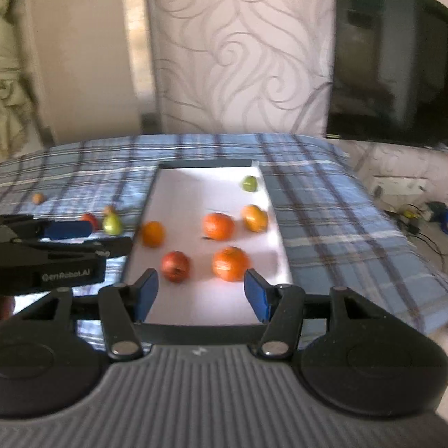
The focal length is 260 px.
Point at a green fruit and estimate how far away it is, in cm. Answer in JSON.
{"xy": [249, 184], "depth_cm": 40.4}
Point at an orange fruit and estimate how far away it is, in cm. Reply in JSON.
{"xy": [230, 262], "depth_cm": 26.1}
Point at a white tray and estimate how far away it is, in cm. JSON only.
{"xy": [182, 195], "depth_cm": 41.4}
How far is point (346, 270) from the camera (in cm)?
27.2
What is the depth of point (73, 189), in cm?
46.4
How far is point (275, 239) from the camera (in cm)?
30.0
